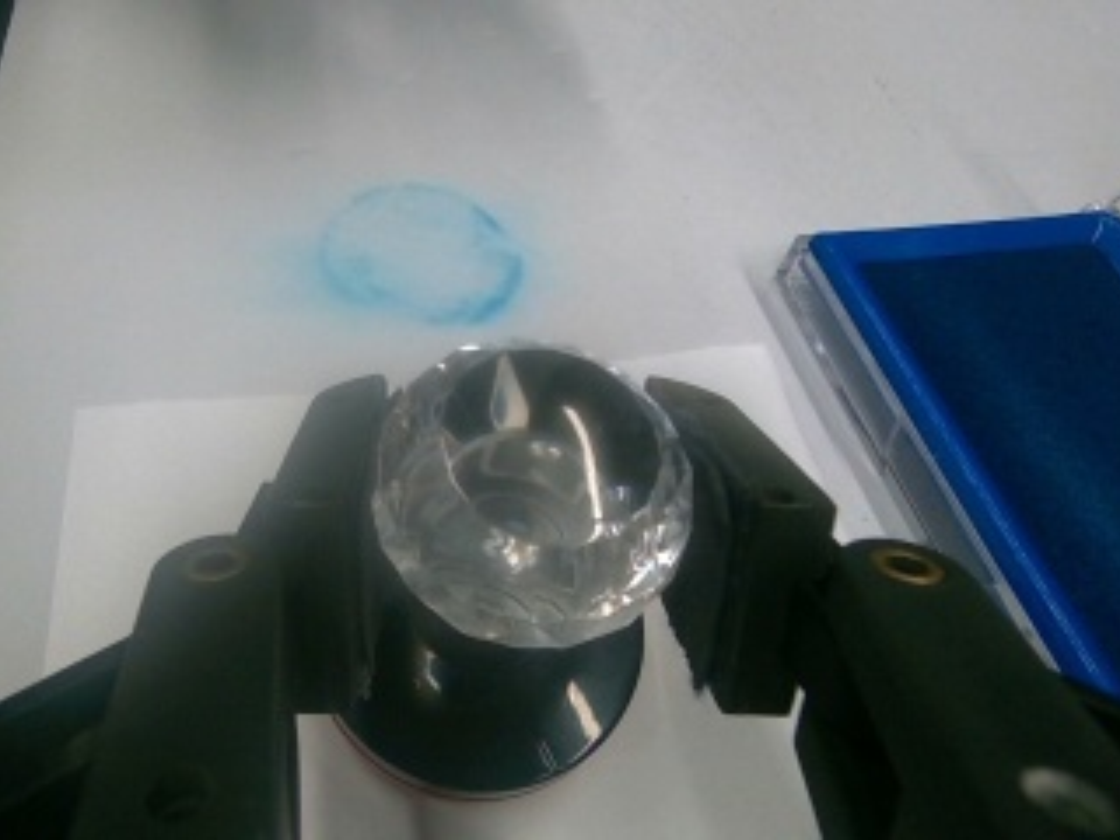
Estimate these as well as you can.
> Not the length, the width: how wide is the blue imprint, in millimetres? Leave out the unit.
49
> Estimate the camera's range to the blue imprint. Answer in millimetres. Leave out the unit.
182
